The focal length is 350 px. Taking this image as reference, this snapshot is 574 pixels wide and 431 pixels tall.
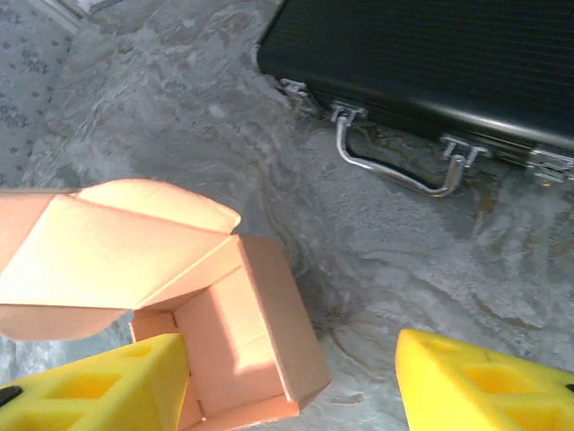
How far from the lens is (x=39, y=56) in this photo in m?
0.669

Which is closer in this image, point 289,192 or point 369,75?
point 369,75

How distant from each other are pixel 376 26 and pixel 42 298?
0.967 ft

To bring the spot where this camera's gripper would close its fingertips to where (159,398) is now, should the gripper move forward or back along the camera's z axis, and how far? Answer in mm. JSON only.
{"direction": "back", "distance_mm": 18}

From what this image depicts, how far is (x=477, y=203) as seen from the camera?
242 millimetres

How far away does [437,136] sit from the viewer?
0.786 ft

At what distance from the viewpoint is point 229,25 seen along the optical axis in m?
0.440

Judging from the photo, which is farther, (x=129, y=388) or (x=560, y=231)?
(x=560, y=231)

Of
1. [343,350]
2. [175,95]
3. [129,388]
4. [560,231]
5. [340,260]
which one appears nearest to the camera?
[129,388]

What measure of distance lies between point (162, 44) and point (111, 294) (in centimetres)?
40.0

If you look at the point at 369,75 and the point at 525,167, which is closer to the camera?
the point at 525,167

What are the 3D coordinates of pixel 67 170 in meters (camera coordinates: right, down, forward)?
(-0.344, -0.071, 0.541)

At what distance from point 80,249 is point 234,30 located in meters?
0.346

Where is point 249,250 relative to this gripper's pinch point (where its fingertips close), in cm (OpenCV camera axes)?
(-2.6, -1.3, 13.6)

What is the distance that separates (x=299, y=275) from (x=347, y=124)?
12.9 cm

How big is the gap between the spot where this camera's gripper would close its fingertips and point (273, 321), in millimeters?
122

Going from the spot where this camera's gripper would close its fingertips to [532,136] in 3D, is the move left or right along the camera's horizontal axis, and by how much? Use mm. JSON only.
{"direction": "right", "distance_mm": 129}

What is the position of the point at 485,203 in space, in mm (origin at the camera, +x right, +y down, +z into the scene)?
(136, -9, 240)

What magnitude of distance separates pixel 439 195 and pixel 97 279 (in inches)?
9.48

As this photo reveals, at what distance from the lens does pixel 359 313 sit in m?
0.261

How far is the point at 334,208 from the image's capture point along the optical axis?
0.296m

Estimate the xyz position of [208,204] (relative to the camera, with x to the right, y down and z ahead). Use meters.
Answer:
(-0.045, -0.007, 0.196)

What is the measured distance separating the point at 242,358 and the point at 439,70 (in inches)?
9.79

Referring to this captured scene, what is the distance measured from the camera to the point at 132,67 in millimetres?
531

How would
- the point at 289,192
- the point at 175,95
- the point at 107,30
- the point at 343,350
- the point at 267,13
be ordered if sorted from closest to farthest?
the point at 343,350
the point at 289,192
the point at 267,13
the point at 175,95
the point at 107,30

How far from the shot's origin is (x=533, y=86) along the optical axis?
7.32 inches

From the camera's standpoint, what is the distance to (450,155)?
231 mm
